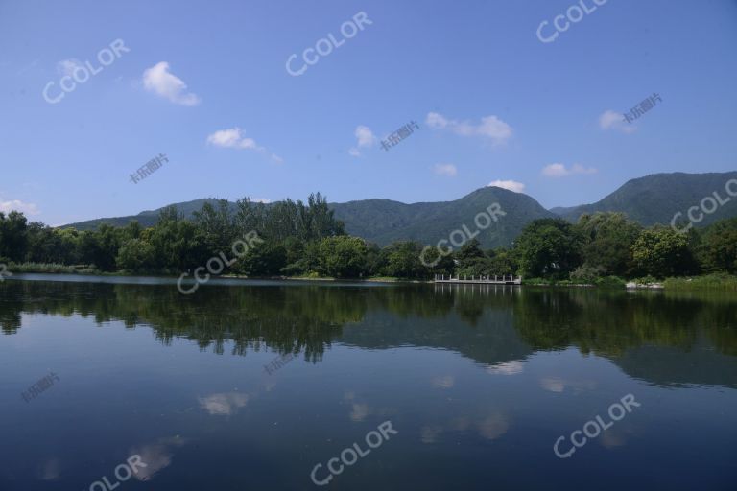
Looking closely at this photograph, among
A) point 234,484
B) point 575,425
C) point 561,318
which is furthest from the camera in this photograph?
point 561,318

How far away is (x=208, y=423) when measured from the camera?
28.3ft

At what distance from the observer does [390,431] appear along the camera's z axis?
843 cm

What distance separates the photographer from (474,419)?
8.99 meters

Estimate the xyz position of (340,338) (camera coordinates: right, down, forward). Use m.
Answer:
(-1.01, 3.30, 17.62)

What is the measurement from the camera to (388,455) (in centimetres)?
747

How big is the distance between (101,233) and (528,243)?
66.1 meters

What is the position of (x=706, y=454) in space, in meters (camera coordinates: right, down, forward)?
(5.31, 3.28, 7.77)

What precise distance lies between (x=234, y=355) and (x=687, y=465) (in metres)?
11.0

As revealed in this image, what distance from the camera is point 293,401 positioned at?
989 cm

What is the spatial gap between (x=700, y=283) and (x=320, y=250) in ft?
167

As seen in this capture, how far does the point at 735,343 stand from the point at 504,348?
8.08 m

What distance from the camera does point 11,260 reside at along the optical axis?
71812mm

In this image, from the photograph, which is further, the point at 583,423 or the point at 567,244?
the point at 567,244

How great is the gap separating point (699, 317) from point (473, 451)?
73.2 feet

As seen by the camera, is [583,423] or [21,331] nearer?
[583,423]

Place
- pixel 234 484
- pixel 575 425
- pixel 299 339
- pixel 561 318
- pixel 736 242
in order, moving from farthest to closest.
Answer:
pixel 736 242
pixel 561 318
pixel 299 339
pixel 575 425
pixel 234 484

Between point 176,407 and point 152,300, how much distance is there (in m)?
22.8

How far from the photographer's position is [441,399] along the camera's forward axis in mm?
10242

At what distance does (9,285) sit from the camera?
40.9m

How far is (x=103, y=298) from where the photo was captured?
31094 mm

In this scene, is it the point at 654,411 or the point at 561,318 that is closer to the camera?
the point at 654,411

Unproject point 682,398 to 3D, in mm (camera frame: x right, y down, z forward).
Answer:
(6706, 3266, 10562)
